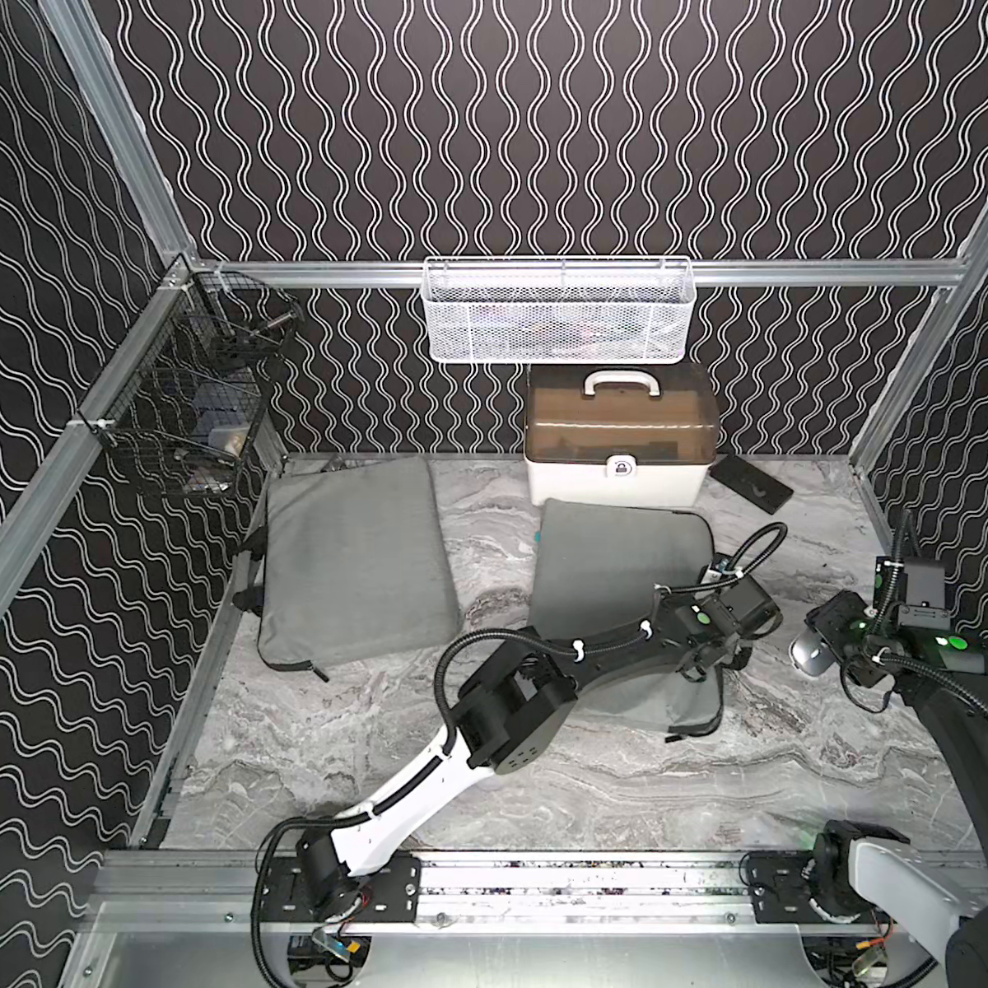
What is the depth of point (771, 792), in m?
0.838
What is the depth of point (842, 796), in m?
0.829
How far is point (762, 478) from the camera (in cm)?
116.5
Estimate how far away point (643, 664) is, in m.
0.657
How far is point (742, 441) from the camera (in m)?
1.246
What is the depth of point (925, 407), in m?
1.077
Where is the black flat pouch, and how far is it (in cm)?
(754, 487), 115.5 cm
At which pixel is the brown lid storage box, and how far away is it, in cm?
(612, 434), 98.2 cm
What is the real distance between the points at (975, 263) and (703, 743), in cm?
82.0
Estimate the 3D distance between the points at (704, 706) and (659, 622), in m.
0.263
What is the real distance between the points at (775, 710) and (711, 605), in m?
0.267
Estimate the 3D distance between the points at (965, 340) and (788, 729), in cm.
68.2
